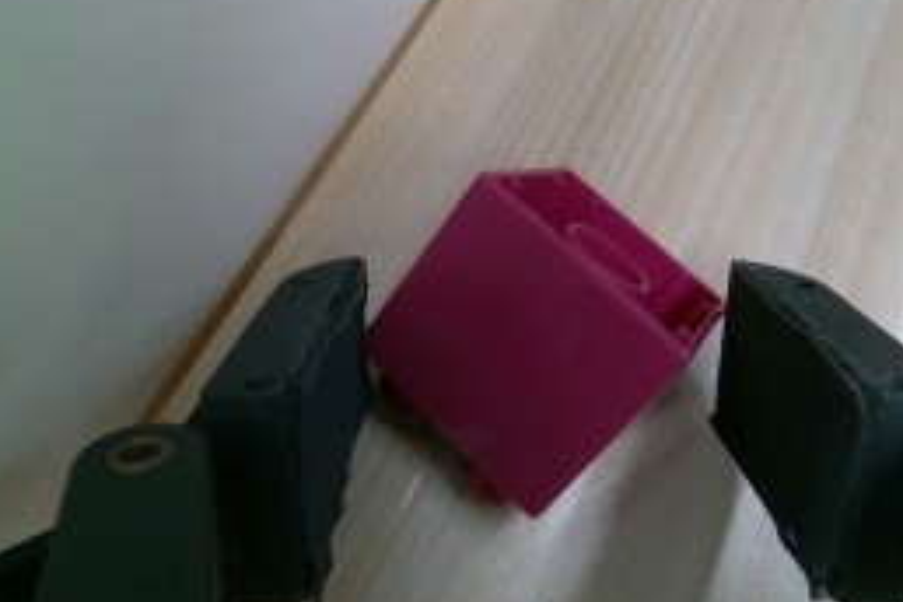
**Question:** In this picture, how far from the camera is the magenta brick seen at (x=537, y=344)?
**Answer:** It's roughly 80 millimeters from the lens.

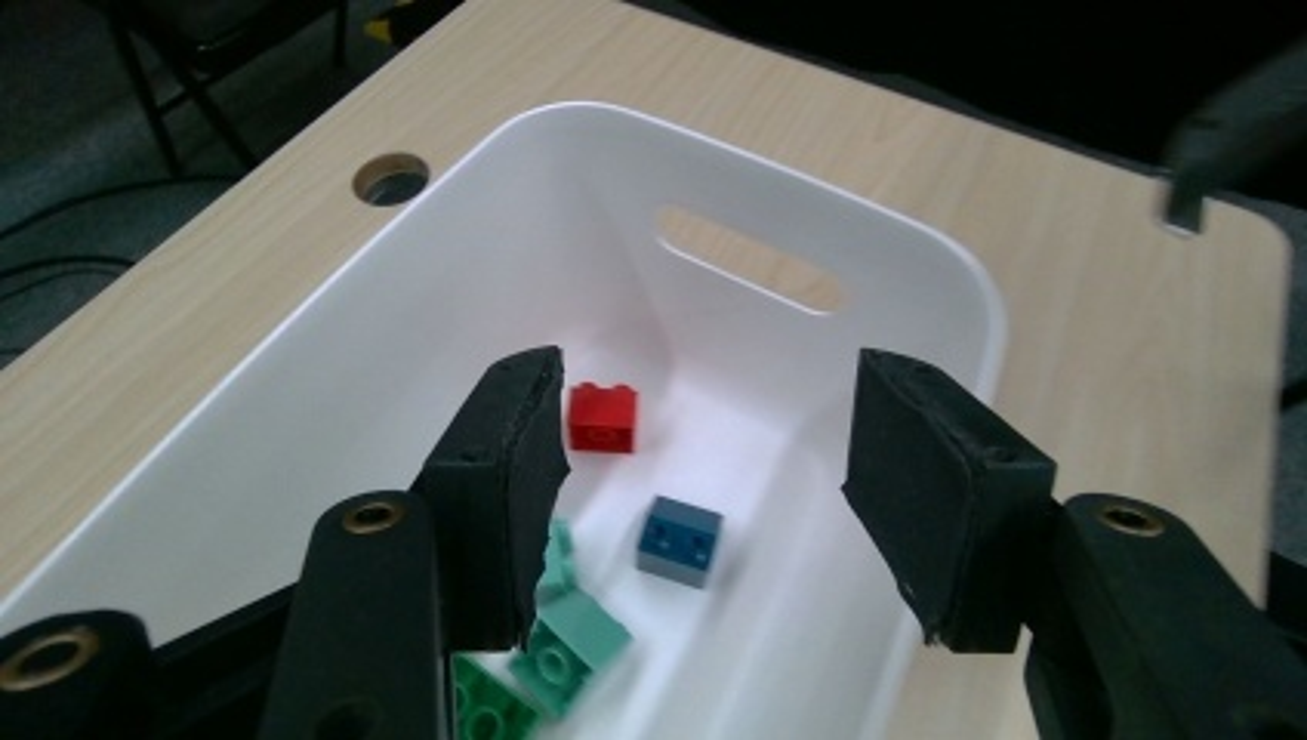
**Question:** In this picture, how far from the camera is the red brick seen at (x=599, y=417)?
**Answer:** It's roughly 313 millimeters from the lens.

